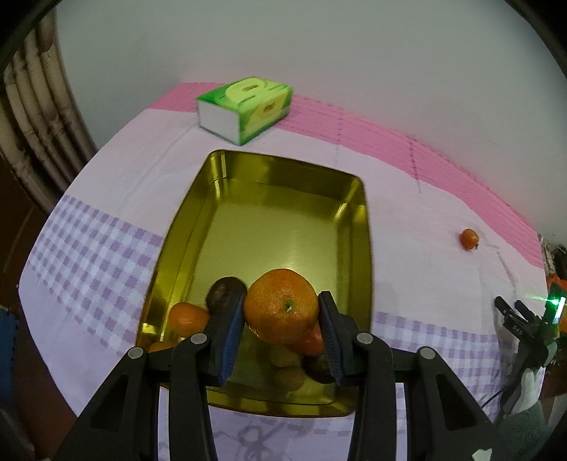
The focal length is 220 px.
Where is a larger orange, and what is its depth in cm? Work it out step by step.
Pixel: (280, 303)
Edges: (250, 328), (311, 285)
Span in pixels = √((311 - 250)² + (328 - 285)²) = 75 px
Real span ≈ 3.5 cm
Depth = focal length · real span / span in pixels = 220 · 3.5 / 75 = 10.3 cm
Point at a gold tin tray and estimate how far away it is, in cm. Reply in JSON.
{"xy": [252, 215], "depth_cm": 23.8}
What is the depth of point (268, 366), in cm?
16.9
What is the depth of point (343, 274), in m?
0.218
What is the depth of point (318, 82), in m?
0.355
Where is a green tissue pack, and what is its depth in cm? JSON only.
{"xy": [237, 111], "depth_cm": 24.7}
